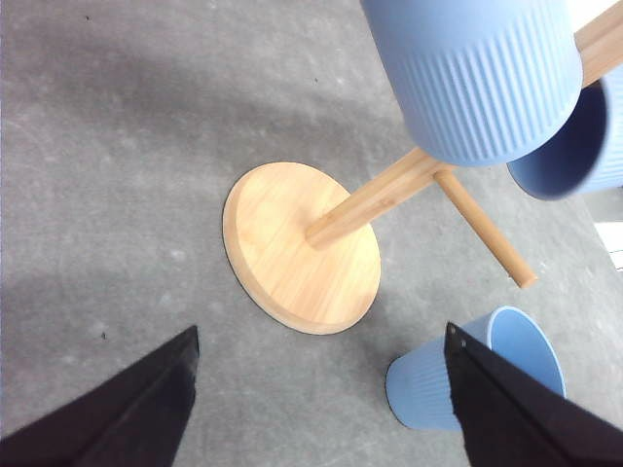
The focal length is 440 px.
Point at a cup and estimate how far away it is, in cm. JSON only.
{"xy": [485, 72], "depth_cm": 17.1}
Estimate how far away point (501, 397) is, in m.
0.092
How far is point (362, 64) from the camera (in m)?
0.562
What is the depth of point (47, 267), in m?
0.251
